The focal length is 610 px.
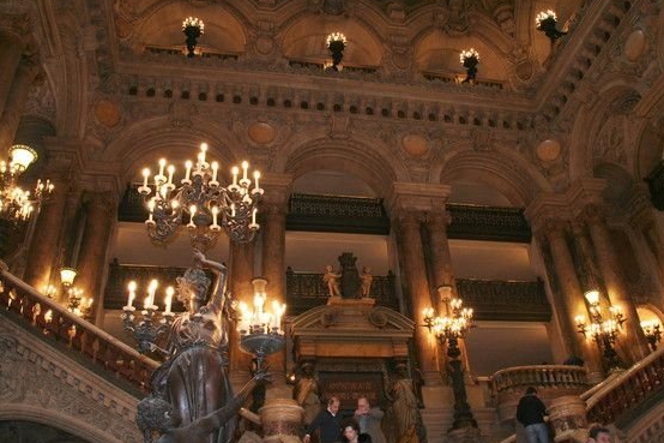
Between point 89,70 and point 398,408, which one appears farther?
point 89,70

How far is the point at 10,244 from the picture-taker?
12.5 m

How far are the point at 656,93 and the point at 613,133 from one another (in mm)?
3437

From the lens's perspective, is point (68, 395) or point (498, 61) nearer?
point (68, 395)

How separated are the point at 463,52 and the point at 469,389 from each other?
10.5m

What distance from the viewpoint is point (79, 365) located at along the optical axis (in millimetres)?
7874

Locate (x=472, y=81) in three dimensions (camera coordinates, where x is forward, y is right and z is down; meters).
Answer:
(17.85, 4.11, -4.09)

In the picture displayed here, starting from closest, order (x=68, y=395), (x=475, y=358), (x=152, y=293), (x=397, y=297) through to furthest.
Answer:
(x=152, y=293) < (x=68, y=395) < (x=397, y=297) < (x=475, y=358)

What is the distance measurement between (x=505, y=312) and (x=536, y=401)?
26.1 feet

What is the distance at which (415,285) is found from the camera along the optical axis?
47.0ft

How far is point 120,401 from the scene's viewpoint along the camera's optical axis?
7.77 m

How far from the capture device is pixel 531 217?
16735 mm

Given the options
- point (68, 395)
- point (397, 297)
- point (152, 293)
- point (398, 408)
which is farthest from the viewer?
point (397, 297)

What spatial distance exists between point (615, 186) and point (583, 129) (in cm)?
251

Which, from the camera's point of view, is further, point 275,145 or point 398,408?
point 275,145

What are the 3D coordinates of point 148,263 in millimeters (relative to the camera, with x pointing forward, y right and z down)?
(16707, -5002, 1141)

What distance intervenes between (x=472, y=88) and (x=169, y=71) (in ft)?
26.7

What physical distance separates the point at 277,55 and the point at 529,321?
974 centimetres

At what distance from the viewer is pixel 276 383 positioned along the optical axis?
12.3m

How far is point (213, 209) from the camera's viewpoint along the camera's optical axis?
7.21 meters

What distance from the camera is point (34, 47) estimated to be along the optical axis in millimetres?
10107

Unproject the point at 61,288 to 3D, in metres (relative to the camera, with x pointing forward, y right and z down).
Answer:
(12.22, -5.37, 1.33)

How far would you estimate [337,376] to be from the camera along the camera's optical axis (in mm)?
12917
